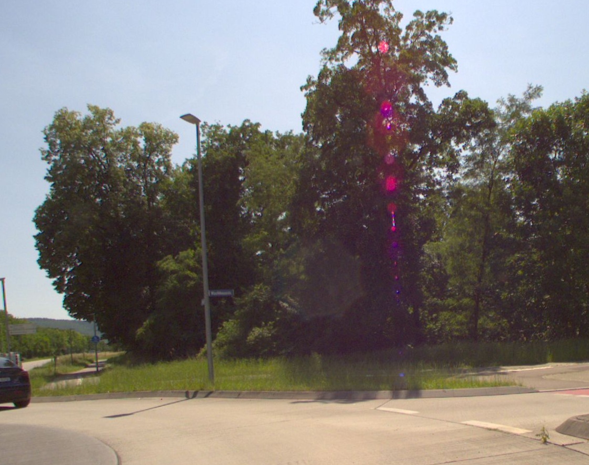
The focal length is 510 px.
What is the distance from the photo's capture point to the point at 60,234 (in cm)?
4375

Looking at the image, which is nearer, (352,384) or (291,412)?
(291,412)

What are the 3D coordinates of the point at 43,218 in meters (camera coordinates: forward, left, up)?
(47.97, 20.04, 0.71)

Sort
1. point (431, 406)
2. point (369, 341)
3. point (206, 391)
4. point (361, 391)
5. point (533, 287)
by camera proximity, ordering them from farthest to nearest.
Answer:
point (369, 341), point (533, 287), point (206, 391), point (361, 391), point (431, 406)

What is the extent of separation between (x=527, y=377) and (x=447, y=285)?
17.7 m

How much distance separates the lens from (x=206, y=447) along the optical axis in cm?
725

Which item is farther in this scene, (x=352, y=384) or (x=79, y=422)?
(x=352, y=384)

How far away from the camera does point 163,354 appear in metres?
40.1

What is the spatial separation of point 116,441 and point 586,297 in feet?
65.1

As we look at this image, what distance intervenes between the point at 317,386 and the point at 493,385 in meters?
4.62

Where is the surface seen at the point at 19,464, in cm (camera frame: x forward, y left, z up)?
(693, 345, -295)

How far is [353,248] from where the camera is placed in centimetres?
2468

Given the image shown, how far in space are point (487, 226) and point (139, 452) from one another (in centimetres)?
2276

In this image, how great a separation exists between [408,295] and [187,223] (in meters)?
34.5

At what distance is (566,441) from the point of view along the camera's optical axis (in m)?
5.53

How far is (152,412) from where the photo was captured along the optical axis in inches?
486

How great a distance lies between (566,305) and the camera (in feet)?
72.2

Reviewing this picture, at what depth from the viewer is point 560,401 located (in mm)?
9041

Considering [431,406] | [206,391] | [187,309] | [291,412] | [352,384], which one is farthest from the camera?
[187,309]

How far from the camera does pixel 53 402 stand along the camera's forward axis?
711 inches

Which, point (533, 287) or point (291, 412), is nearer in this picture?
point (291, 412)

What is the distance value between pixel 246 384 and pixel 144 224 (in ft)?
110

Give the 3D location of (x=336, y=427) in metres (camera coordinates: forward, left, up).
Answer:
(8.10, -0.68, -3.16)
